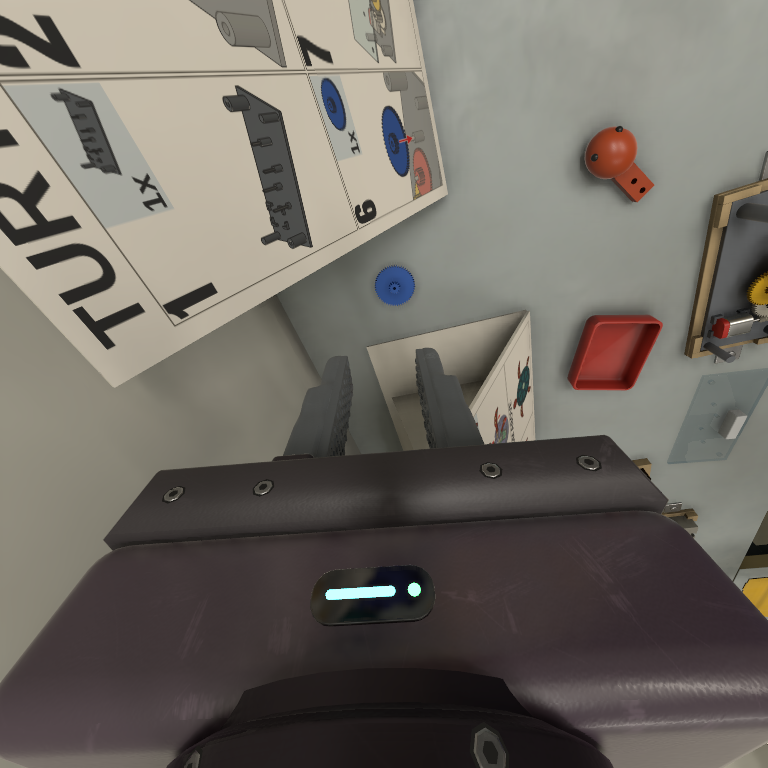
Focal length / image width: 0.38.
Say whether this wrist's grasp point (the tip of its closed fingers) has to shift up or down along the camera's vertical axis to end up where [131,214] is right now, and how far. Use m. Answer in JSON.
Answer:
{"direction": "up", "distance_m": 0.055}

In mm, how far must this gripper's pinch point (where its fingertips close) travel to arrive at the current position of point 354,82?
182

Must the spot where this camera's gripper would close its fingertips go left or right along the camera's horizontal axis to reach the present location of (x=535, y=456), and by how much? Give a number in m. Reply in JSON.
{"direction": "right", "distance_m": 0.034}

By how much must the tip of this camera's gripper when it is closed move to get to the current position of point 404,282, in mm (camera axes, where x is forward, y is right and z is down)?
(187, 23, -103)

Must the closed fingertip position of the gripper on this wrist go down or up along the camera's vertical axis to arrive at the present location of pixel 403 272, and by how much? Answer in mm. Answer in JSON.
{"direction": "up", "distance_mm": 112}

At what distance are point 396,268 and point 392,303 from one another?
0.128ft

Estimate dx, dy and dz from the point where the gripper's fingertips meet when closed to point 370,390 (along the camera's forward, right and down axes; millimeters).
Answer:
(277, -18, 16)

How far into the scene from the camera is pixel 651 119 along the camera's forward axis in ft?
0.868

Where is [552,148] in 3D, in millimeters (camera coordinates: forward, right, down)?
(280, 147, -205)

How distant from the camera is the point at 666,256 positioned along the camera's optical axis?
12.65 inches

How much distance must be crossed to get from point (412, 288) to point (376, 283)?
0.131 ft

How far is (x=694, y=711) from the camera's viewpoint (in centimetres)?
3.8

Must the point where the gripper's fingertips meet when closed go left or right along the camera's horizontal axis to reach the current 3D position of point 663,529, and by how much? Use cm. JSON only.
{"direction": "right", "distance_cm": 4.7}

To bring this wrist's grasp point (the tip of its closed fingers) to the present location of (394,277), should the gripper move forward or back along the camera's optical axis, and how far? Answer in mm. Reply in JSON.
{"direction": "forward", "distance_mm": 184}

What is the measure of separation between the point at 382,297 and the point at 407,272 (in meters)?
0.039

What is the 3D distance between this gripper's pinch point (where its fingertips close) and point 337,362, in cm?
2.5

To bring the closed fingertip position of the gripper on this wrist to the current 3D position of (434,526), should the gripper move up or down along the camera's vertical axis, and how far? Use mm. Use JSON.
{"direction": "down", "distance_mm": 34}

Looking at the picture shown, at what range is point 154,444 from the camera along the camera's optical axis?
204 millimetres

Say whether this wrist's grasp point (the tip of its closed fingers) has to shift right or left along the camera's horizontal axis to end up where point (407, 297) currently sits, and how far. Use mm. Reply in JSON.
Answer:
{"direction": "right", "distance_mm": 27}

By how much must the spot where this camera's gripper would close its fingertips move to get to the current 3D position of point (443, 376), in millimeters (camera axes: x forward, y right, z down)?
(-33, 25, 4)
